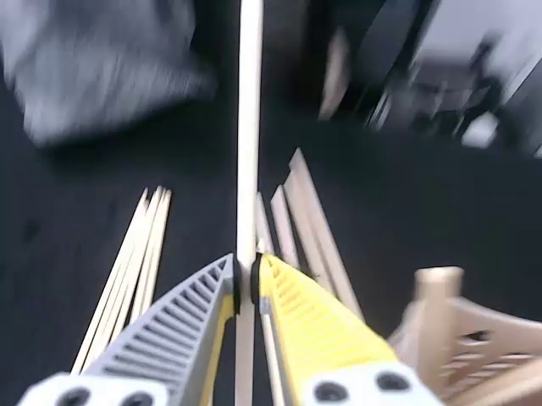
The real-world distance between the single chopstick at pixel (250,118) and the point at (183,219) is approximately 257 mm.
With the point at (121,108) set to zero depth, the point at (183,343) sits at -345 mm.
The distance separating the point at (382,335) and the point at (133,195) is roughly 261 mm.
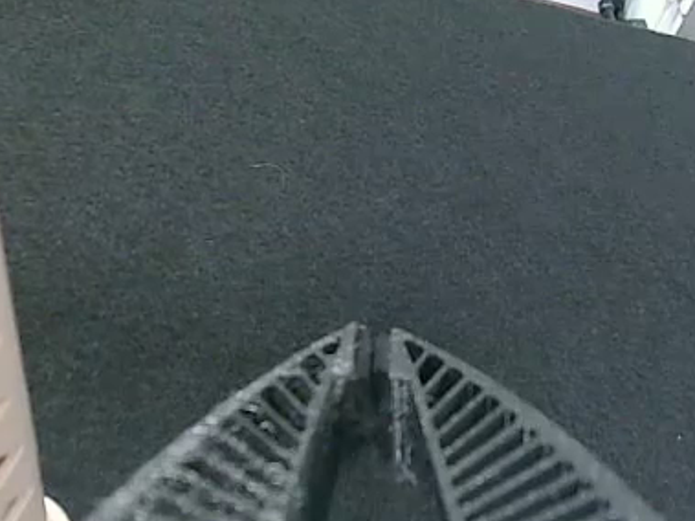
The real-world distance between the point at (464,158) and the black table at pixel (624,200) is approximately 74 mm.
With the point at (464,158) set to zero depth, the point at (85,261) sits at -67 mm.
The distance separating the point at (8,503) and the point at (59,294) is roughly 121 mm.
